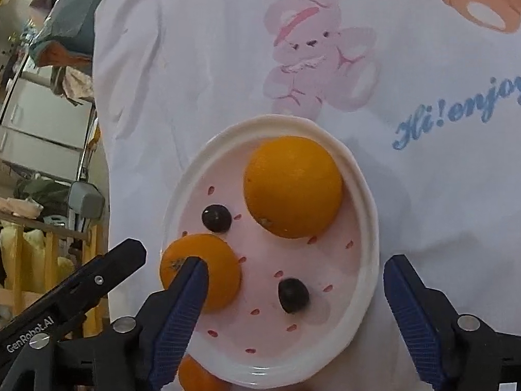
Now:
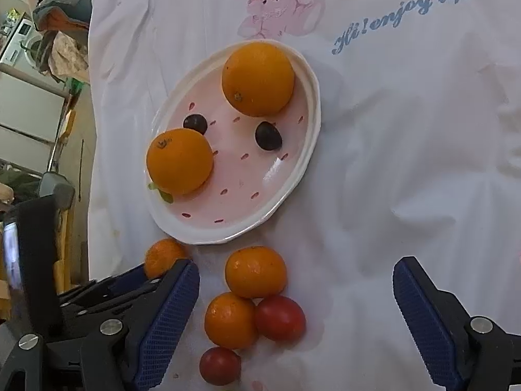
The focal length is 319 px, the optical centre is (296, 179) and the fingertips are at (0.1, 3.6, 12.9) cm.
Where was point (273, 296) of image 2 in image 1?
out of view
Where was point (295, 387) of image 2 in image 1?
out of view
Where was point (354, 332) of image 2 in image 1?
out of view
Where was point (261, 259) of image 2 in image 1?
out of view
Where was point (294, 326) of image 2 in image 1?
out of view
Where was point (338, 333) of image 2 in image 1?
out of view
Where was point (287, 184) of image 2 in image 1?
[332, 342]
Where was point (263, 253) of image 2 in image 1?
out of view
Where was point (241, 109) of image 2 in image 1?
[272, 232]
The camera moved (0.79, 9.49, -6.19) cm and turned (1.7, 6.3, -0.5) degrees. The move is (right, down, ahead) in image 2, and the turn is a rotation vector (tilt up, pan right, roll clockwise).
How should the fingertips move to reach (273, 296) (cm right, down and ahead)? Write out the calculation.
Same point in image 1: out of view, so can't triangulate
Depth: about 20.8 cm
Right of the camera: about -1.6 cm
Down from the camera: about 8.0 cm
From the fingertips = (right, down, depth) - fingertips = (-1.6, 8.0, 20.8) - (0.1, 3.6, 12.9) = (-1.7, 4.4, 7.9) cm
Between the fingers? no
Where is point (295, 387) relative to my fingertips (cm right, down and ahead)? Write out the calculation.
Same point in image 1: out of view, so can't triangulate
Depth: about 17.5 cm
Right of the camera: about 0.0 cm
Down from the camera: about 13.5 cm
From the fingertips = (right, down, depth) - fingertips = (0.0, 13.5, 17.5) - (0.1, 3.6, 12.9) = (-0.1, 9.9, 4.6) cm
Between the fingers? no
